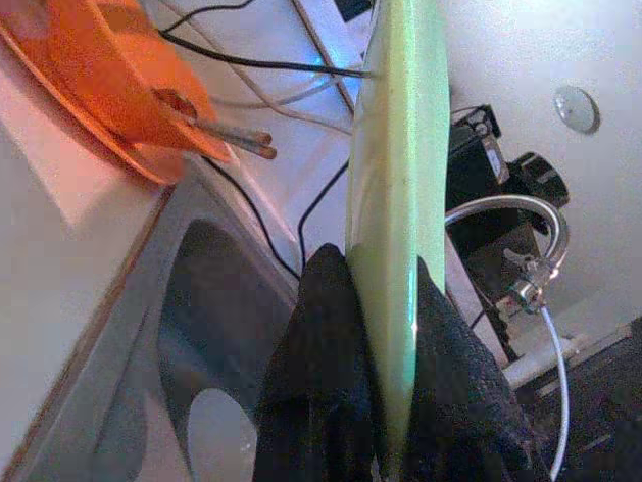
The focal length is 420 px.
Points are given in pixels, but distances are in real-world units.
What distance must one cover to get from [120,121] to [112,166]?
3.1cm

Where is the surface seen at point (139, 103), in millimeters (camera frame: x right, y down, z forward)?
(-108, -82, 245)

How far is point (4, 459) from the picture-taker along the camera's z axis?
4.66 inches

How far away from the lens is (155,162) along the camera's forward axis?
315 mm

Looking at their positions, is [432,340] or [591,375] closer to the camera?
[432,340]

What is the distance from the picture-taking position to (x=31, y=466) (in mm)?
124

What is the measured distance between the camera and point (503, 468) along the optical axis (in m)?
0.055

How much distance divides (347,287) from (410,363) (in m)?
0.017

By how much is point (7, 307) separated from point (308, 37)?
0.428 metres

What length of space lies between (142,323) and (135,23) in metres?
0.264

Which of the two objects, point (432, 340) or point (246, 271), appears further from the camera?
point (246, 271)

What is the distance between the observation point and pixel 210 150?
11.82 inches

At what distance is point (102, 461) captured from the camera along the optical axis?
0.147 m

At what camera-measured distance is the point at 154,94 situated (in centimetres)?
24.3

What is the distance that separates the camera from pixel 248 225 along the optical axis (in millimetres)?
530

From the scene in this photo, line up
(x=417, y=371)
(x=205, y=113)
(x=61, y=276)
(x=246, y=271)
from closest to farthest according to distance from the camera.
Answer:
(x=417, y=371) → (x=61, y=276) → (x=205, y=113) → (x=246, y=271)

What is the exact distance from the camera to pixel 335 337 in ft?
0.209

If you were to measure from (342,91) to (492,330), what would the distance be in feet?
1.409

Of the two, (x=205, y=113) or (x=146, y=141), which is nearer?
(x=146, y=141)

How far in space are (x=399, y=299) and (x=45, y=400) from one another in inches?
5.39

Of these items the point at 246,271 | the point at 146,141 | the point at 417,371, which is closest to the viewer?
the point at 417,371

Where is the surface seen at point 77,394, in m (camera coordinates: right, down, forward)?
(-0.089, 0.056, 0.150)

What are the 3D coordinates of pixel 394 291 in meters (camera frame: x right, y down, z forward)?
(0.011, 0.008, 0.064)
